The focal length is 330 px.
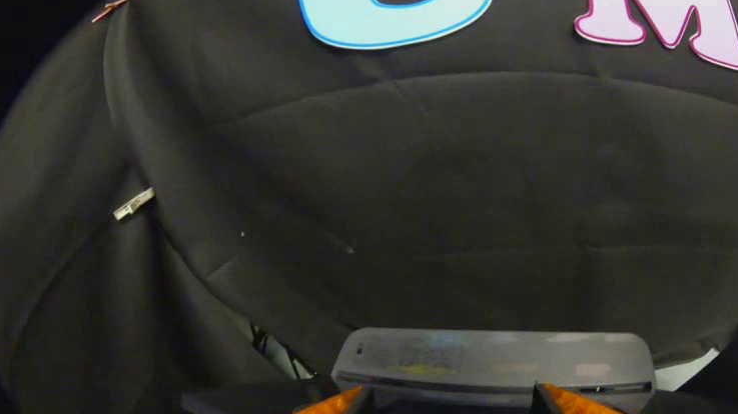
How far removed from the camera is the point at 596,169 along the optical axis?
1.452 ft

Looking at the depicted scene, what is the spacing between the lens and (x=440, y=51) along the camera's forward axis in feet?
1.39

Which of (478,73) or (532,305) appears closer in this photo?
(478,73)

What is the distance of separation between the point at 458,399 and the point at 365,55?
1.730 ft

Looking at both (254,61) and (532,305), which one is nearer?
(254,61)

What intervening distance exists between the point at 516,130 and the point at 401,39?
9.37 inches

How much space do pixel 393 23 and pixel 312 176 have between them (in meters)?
0.32

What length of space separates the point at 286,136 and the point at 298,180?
3.81 inches

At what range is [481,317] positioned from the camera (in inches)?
26.89

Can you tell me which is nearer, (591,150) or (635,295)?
(591,150)

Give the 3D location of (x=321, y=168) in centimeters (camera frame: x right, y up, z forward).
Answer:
(-8.5, 7.9, 57.4)

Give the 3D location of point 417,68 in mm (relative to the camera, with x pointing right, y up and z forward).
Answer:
(56, 239, 448)

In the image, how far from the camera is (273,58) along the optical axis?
0.49 m

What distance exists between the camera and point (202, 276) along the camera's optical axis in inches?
28.79

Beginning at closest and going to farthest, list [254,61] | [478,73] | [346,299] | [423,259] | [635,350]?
[635,350], [478,73], [254,61], [423,259], [346,299]

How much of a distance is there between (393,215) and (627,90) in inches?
18.46

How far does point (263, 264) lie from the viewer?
75.1cm

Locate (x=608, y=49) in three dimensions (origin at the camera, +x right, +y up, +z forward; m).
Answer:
(0.316, 0.298, 0.338)

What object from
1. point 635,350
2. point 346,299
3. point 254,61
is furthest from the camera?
point 346,299

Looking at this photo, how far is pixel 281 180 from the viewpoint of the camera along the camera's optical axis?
60.8 centimetres

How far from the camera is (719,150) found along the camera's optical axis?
31.9 cm

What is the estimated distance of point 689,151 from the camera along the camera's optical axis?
0.35 m

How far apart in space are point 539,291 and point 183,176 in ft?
2.70
